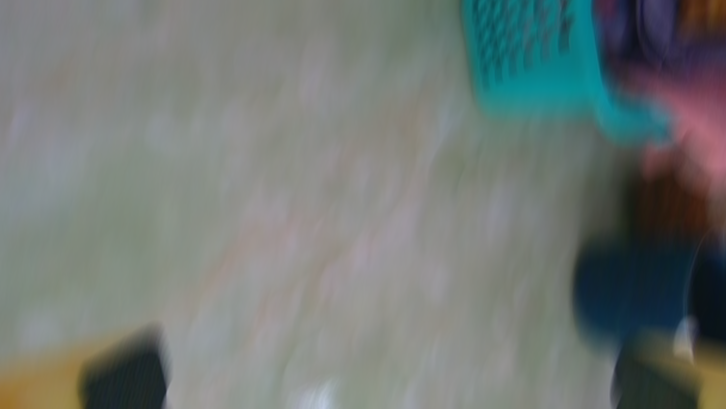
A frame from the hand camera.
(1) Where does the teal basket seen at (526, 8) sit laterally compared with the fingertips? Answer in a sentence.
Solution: The TCP must translate sideways to align with the teal basket seen at (526, 8), by 75 millimetres to the right.
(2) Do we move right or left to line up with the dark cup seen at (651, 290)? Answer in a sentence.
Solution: To grasp the dark cup seen at (651, 290), the jaws have to slide right.
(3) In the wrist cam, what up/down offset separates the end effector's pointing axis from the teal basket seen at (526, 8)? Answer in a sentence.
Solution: To bring the jaws onto the teal basket seen at (526, 8) vertically in the wrist view, the gripper should travel 32 millimetres up.
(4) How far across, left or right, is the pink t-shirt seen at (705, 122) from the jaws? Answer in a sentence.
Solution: The off-center distance of the pink t-shirt seen at (705, 122) from the gripper centerline is 172 millimetres to the right.
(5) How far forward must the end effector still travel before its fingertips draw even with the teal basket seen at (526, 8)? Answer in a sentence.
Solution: Along where the gripper points, the separation between its tips and the teal basket seen at (526, 8) is 207 millimetres.
